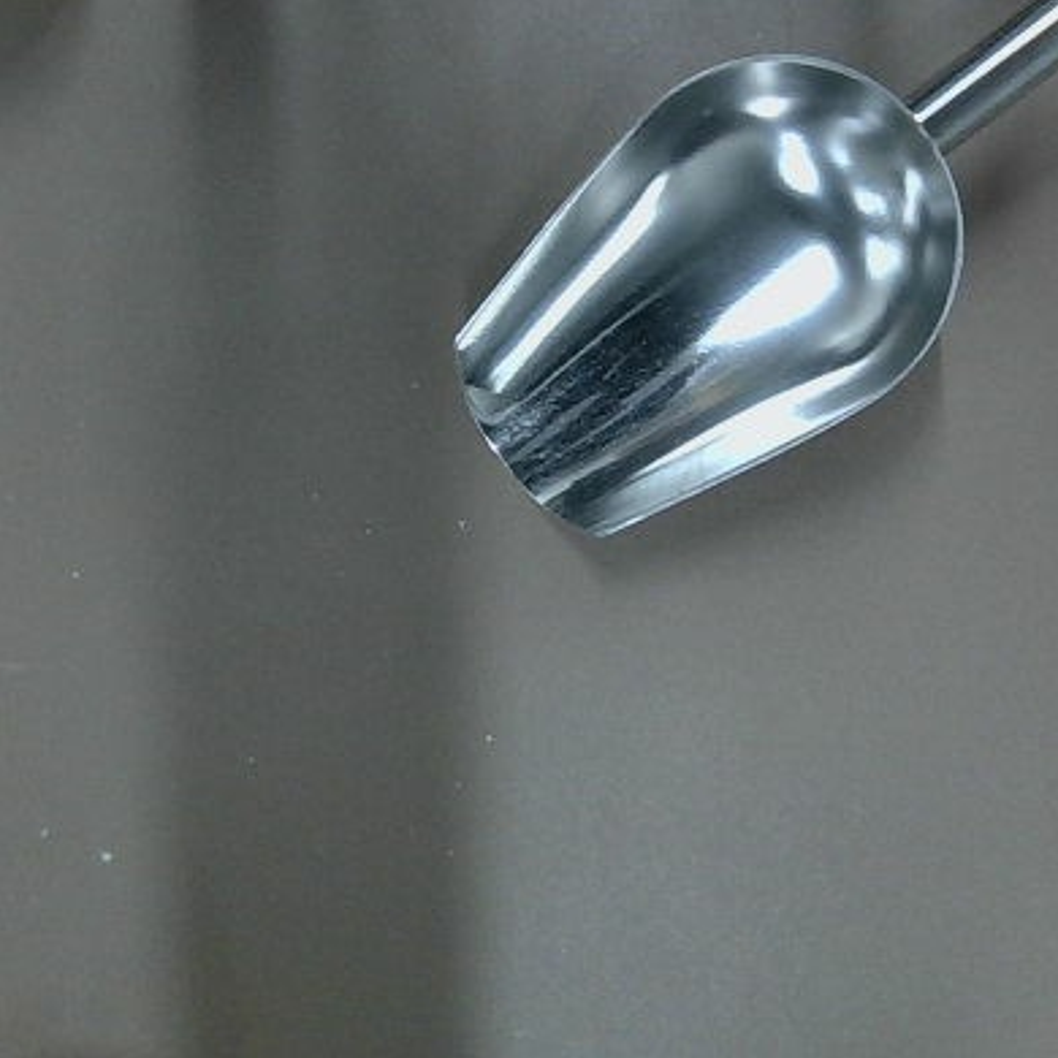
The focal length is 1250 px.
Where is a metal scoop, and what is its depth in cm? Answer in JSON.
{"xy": [717, 324], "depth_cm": 34.5}
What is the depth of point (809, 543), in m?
0.37
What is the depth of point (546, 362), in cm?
35.1
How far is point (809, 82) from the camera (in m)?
0.33
